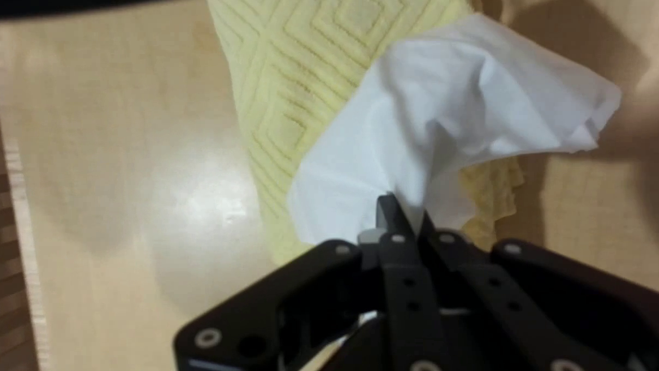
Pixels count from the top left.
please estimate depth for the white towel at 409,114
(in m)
0.155 m
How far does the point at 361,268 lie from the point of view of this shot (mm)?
121 mm
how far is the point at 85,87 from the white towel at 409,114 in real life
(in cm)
28.3 cm
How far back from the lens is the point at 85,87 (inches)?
12.5 in
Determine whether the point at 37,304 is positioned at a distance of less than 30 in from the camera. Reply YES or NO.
YES
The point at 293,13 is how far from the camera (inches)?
8.8 in
